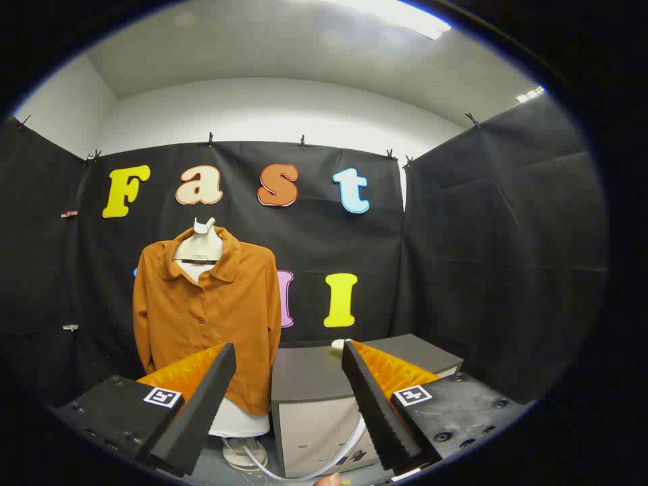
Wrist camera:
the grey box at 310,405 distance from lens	34.8 cm
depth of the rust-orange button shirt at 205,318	48.1 cm
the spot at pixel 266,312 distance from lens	52.9 cm
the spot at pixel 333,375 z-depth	47.5 cm
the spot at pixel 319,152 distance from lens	111.4 cm
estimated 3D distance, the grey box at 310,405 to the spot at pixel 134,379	108.5 cm
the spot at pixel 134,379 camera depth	60.3 cm
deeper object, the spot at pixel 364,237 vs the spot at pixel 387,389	the spot at pixel 364,237
